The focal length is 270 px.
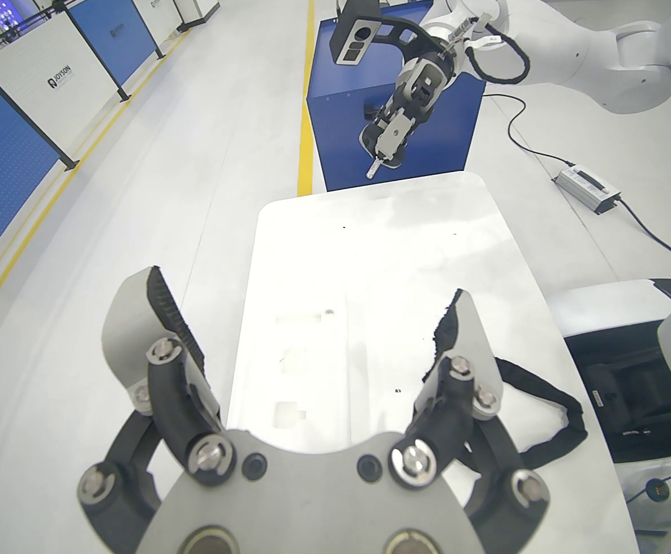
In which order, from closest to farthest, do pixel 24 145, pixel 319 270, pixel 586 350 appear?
pixel 319 270
pixel 586 350
pixel 24 145

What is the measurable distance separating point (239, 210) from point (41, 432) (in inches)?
61.09

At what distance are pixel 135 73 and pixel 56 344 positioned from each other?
4338 mm

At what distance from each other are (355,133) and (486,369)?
2.406ft

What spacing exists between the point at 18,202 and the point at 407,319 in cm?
336.0

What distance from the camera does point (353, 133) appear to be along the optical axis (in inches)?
27.71

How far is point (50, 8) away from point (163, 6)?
2.43 metres

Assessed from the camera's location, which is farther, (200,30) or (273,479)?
(200,30)

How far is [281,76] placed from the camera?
2.68 meters

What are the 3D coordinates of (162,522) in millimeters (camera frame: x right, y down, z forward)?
(-33, 48, 47)

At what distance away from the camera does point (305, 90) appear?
2.42m

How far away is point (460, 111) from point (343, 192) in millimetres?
339

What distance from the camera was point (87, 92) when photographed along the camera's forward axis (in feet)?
8.92

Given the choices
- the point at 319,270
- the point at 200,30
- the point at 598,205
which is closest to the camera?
the point at 319,270

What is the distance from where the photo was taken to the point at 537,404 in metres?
0.43

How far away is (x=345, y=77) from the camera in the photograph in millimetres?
674

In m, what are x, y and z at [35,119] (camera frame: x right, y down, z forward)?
(-2.868, -1.521, 2.154)

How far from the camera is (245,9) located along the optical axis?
15.266 ft

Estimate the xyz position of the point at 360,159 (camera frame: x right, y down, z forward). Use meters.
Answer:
(0.069, -0.332, 0.767)

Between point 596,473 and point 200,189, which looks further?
point 200,189

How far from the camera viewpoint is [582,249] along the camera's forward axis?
1.22 metres

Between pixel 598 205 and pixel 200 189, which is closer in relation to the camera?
pixel 598 205

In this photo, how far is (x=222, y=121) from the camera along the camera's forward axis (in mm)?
2389
